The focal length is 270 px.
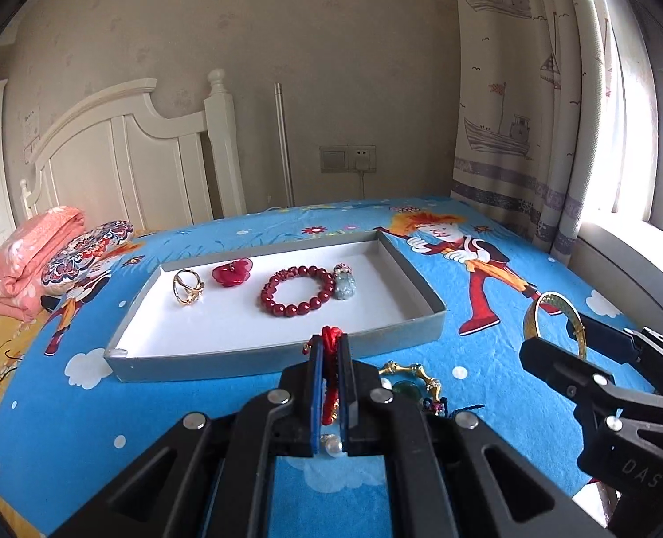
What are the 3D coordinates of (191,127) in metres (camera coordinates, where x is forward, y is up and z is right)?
(0.703, 0.452, -0.443)

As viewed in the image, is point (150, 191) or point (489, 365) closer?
point (489, 365)

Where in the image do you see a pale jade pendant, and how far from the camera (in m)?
[345,283], 0.271 m

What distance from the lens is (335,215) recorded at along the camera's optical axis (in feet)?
1.636

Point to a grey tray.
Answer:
[425, 329]

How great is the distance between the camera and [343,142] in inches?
30.77

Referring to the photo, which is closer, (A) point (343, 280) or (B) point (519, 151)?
(A) point (343, 280)

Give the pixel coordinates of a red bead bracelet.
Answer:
(297,290)

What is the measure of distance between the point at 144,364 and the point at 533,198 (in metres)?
0.685

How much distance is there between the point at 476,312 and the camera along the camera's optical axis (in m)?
0.238

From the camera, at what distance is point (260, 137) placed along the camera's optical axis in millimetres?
775

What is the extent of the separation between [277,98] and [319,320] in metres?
0.674

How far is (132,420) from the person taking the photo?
14.6 centimetres

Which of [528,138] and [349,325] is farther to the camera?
[528,138]

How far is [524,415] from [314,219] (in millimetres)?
436

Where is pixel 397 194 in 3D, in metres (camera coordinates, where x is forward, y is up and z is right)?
(0.853, 0.243, 0.213)

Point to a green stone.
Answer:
[406,390]

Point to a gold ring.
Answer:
[187,286]

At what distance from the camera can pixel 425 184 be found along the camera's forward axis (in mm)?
831

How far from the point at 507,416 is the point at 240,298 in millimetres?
269

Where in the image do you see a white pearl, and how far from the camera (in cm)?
(331, 444), 13.4 cm

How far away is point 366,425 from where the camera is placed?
6.4cm

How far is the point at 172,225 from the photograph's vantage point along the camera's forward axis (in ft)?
2.857
